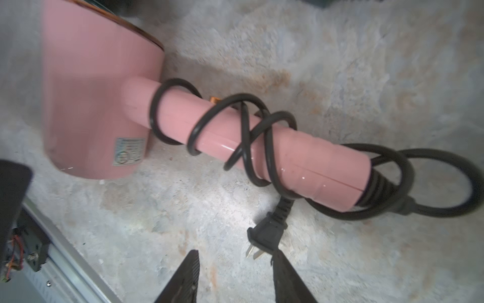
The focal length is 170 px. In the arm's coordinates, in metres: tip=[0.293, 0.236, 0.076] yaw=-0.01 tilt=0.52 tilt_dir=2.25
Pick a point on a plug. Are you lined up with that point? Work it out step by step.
Plug: at (264, 236)
Where the gripper would land: (254, 225)
Offset right in the picture ~ 0.009 m
Offset up in the picture ~ -0.005 m
Picture right, in the arm's axes = (cos(yaw), sin(yaw)) = (cos(-0.01), sin(-0.01)) = (1.000, -0.010)
Picture up, in the arm's axes = (-sin(yaw), cos(yaw)) = (0.010, 1.000)
Move = offset right * picture right + offset up * picture up = 0.009 * (1.000, -0.010) + (-0.005) * (0.010, 1.000) = (0.009, -0.005) m
New position = tip + move = (0.293, 0.236) + (0.009, -0.005) = (0.302, 0.231) m
Distance to move = sqrt(0.009**2 + (-0.005)**2) = 0.010 m
Lined up (within 0.02 m)? 0.010 < 0.02, so yes
